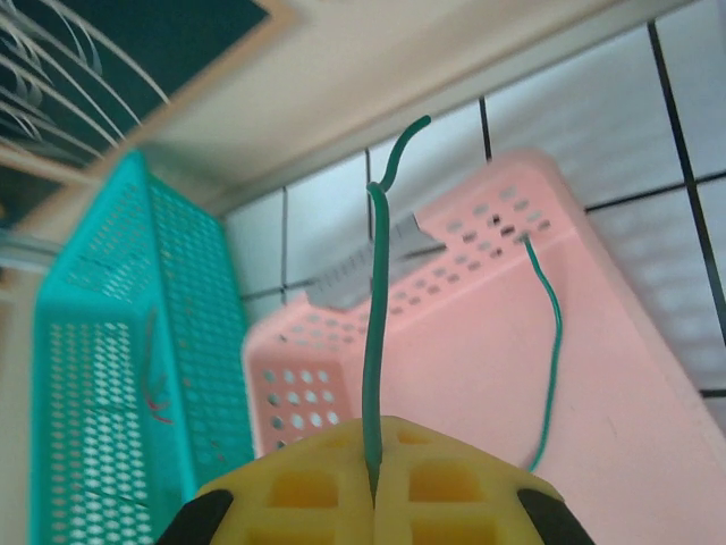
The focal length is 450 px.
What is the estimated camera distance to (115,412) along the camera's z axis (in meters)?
0.482

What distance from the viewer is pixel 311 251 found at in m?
0.386

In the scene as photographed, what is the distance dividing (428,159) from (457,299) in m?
0.108

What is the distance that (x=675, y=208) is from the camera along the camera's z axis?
0.220 meters

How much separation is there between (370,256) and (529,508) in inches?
7.19

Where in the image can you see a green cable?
(373, 317)

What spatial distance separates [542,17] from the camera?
0.285 metres

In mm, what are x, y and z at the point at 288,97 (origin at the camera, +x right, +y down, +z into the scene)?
(-60, -145, 360)

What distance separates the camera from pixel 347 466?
0.231ft

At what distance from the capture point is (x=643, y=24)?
25.2 cm

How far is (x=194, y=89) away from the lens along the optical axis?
1.144 feet

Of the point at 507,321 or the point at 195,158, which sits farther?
the point at 195,158

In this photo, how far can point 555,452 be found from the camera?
0.758 feet

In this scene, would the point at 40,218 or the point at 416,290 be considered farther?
the point at 40,218

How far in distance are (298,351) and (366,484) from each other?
0.791 ft

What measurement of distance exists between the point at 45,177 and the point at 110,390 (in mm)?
241

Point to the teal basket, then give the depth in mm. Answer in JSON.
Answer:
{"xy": [170, 341], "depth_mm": 299}

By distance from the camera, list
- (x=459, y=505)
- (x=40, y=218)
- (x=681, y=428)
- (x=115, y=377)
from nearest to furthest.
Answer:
(x=459, y=505) → (x=681, y=428) → (x=115, y=377) → (x=40, y=218)

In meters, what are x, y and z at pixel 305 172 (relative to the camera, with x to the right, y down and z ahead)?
(-0.053, -0.099, 0.420)
